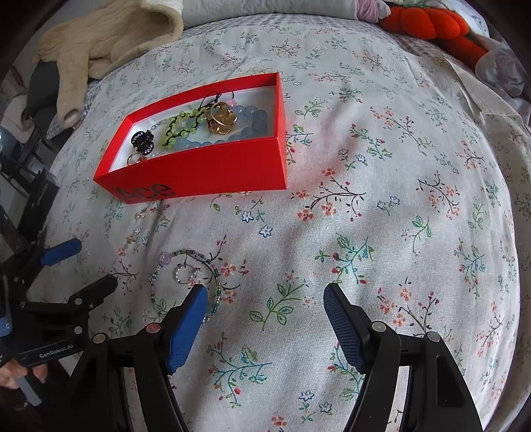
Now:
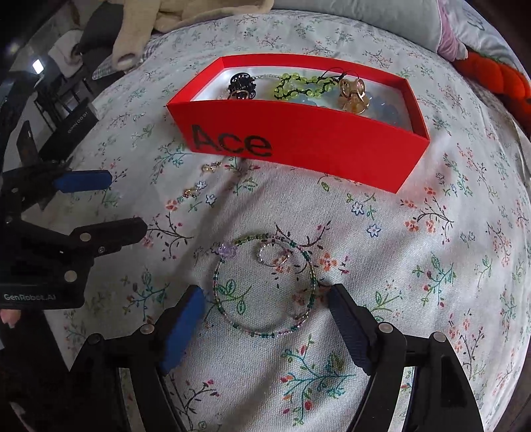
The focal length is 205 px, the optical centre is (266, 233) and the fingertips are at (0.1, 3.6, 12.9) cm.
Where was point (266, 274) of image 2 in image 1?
[184, 290]
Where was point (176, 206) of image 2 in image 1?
[124, 252]
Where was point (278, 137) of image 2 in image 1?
[171, 180]
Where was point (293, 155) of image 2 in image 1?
[187, 189]
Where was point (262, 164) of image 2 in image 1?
[172, 201]
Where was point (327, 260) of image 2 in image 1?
[226, 267]
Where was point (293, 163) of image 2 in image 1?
[192, 193]
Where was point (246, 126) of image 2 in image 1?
[148, 180]
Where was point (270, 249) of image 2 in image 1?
[183, 271]
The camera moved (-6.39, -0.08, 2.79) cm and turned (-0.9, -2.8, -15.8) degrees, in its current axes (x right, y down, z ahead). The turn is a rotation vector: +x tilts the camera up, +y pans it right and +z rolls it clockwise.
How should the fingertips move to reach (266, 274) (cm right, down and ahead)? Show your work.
Match in image 1: (184, 290)
Lens distortion: too large to triangulate
Estimated depth ≈ 11.8 cm
Right of the camera = (x - centre x) · depth / focal length = (266 - 266) · 11.8 / 205 = 0.0 cm
Down from the camera = (y - centre y) · depth / focal length = (274 - 233) · 11.8 / 205 = 2.4 cm
From the fingertips = (right, down, depth) - fingertips = (0.0, 2.4, 11.8) - (0.1, 3.6, 12.9) = (-0.1, -1.2, -1.1) cm
If I closed now, would that point be between the fingertips? maybe
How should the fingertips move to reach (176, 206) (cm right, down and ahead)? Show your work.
Match in image 1: (124, 252)
Lens distortion: too large to triangulate
Estimated depth ≈ 15.1 cm
Right of the camera ≈ -7.2 cm
Down from the camera ≈ -2.1 cm
From the fingertips = (right, down, depth) - fingertips = (-7.2, -2.1, 15.1) - (0.1, 3.6, 12.9) = (-7.3, -5.7, 2.2) cm
If I closed now, would that point be between the fingertips? no
